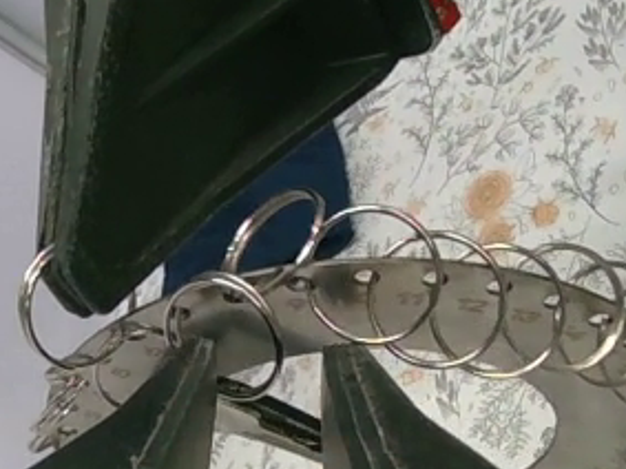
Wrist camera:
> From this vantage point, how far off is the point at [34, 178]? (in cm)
92.2
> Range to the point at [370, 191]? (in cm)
71.1
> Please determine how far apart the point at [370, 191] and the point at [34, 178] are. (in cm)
40.8
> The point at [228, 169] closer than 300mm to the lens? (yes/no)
Yes
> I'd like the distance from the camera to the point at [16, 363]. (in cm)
84.0
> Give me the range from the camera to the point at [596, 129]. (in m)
0.576
